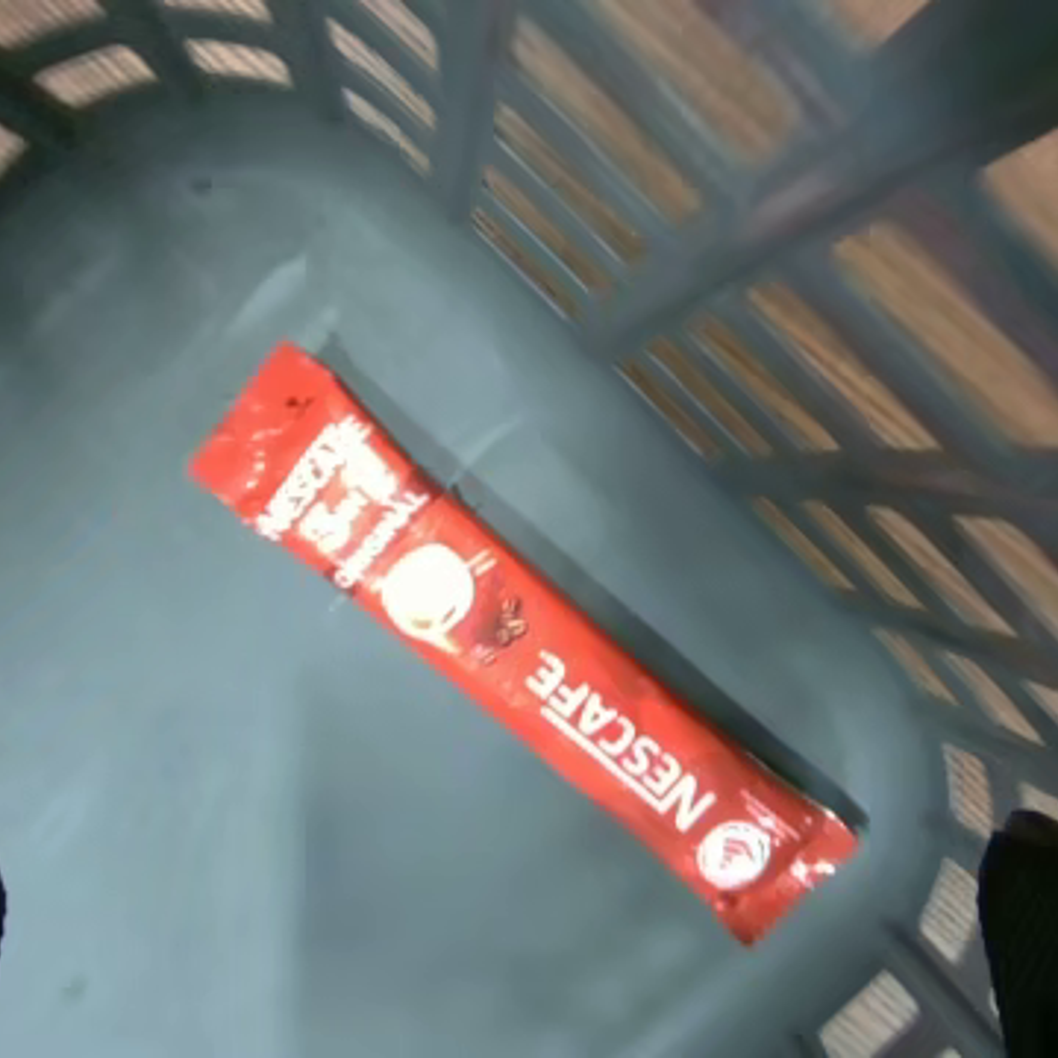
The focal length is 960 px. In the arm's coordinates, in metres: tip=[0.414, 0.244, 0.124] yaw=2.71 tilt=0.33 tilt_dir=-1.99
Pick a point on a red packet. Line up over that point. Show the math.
Red packet: at (301, 459)
Where the gripper would land: (493, 642)
Gap right in the image ≈ -0.037 m
Gap up in the image ≈ 0.036 m
Image right, in the arm's axes = (cos(yaw), sin(yaw)) = (cos(2.71), sin(2.71)) = (-0.908, 0.418)
Image up, in the arm's axes = (-sin(yaw), cos(yaw)) = (-0.418, -0.908)
Move = gap right × image right + gap up × image up = -0.037 × (-0.908, 0.418) + 0.036 × (-0.418, -0.908) = (0.019, -0.048) m
Target = tip + move = (0.414, 0.244) + (0.019, -0.048) = (0.433, 0.196) m
Length of the move = √(0.019² + (-0.048)²) = 0.052 m
Lined up already (within 0.02 m)? 0.052 ≥ 0.02, so no
